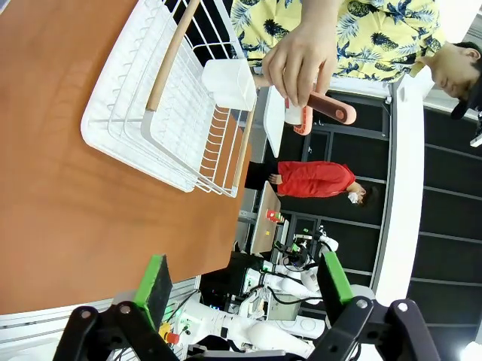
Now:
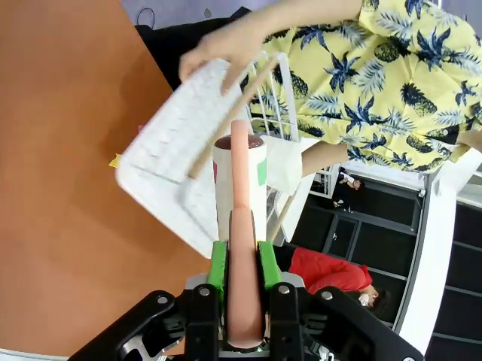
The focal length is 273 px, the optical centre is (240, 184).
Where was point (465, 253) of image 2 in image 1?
[438, 153]
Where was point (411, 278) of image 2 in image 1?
[390, 181]
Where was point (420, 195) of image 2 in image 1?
[387, 102]
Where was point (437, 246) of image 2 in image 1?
[410, 149]
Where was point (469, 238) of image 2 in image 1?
[440, 140]
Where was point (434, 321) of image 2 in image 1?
[419, 221]
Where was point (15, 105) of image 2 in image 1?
[85, 74]
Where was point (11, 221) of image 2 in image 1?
[96, 174]
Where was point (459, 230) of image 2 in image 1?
[430, 133]
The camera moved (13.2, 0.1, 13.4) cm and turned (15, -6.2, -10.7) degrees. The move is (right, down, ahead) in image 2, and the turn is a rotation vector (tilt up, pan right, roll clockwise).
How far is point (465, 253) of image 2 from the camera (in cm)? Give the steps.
Same point in image 1: (438, 153)
Lens distortion: too large to triangulate
Depth ≈ 376.3 cm
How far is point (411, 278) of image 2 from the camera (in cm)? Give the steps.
Same point in image 1: (390, 181)
Lens distortion: too large to triangulate
Depth ≈ 399.0 cm
